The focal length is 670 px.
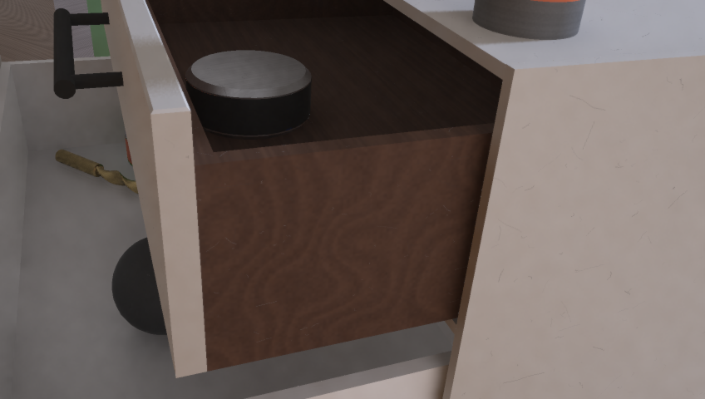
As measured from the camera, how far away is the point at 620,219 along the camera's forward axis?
0.961 feet

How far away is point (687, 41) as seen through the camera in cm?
27.9

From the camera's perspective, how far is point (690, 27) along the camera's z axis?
0.30 meters

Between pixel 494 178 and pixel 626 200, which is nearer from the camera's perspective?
pixel 494 178

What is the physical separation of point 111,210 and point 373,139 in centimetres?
39.8

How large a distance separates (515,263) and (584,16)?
118mm

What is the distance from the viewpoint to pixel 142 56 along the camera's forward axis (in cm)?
24.2

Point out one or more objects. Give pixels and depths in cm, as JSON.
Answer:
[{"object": "can", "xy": [249, 94], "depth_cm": 42.1}]

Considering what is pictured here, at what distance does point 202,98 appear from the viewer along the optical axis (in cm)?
42.9

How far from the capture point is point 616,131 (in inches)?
10.42

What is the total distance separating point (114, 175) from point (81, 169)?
0.130ft

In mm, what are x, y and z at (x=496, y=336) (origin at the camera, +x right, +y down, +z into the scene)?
(65, 62, 303)

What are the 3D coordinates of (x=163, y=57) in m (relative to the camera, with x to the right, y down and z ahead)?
(-0.069, -0.052, 0.243)

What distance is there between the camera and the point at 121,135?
2.247 ft

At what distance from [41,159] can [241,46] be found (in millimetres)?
230

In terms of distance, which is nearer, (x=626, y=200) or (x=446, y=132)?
(x=446, y=132)

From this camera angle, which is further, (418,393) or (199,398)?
(199,398)

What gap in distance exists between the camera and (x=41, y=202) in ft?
1.91
